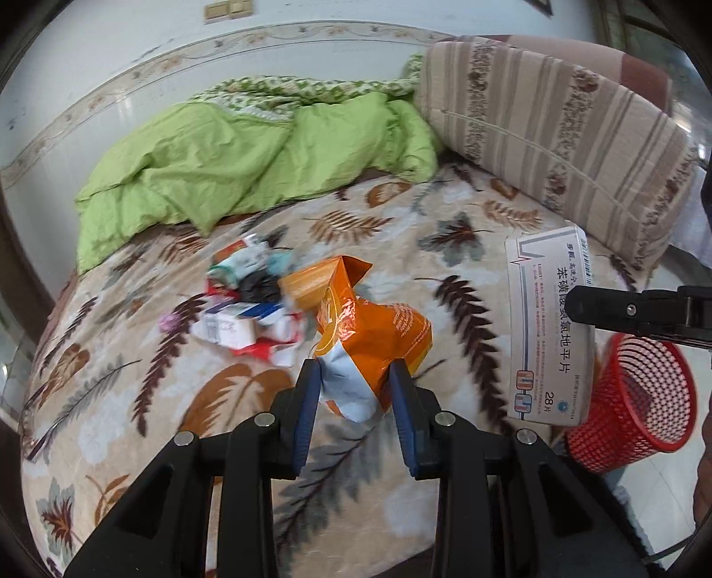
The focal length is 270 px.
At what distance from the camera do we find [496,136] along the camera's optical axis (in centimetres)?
52.2

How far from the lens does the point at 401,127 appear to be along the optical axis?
0.685 m

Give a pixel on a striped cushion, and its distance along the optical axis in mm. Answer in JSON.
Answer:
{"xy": [556, 129], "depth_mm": 372}

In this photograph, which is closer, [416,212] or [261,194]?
[416,212]

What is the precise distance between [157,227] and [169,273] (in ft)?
0.790

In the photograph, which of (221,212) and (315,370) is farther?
(221,212)

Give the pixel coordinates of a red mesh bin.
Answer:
(636, 404)

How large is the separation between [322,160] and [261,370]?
54.3 cm

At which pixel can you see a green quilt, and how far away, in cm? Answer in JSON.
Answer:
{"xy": [248, 150], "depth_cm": 54.7}

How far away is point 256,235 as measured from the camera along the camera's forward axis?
502 mm

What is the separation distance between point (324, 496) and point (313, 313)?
215 millimetres

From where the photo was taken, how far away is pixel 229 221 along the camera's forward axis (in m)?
0.565

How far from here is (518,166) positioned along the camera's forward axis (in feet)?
1.706

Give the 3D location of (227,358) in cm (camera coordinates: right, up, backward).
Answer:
(-14.7, -7.1, -28.6)

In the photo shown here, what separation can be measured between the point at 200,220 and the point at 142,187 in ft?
0.598

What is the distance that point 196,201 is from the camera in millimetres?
495

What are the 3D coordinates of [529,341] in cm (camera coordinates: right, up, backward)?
(9.7, -2.5, -12.8)

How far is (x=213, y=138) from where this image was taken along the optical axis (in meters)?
0.496

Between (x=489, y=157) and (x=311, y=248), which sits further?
(x=489, y=157)

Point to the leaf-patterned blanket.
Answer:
(111, 400)

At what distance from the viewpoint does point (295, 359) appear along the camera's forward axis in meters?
0.281
